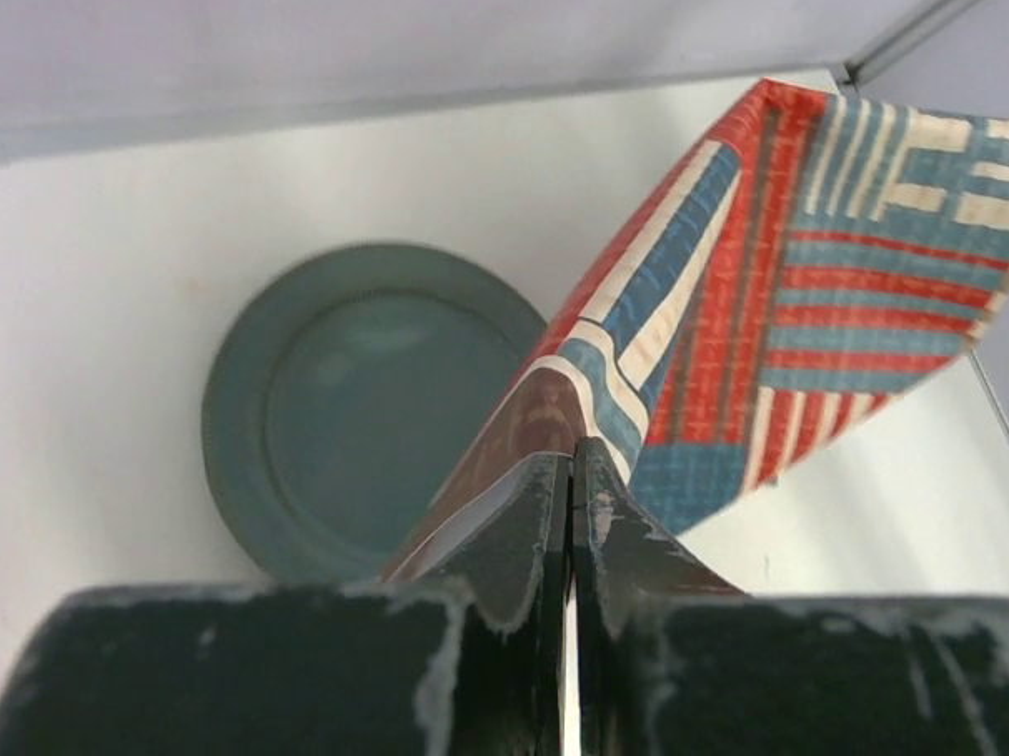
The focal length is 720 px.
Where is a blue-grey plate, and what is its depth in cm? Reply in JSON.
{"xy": [350, 397], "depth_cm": 40.9}
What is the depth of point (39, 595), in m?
0.321
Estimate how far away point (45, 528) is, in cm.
32.9
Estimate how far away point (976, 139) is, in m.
0.308
